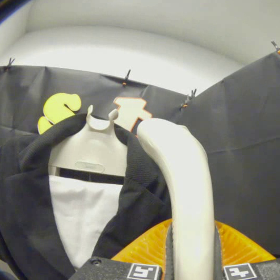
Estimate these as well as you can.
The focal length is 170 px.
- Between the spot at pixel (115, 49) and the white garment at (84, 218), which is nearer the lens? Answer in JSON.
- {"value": "white garment at (84, 218)"}
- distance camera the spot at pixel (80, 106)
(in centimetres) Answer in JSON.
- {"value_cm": 72.9}
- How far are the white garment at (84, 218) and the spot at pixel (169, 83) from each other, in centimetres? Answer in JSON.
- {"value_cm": 94.7}
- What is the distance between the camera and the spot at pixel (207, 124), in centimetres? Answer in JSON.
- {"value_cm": 62.9}
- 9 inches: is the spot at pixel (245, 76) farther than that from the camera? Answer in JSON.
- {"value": true}
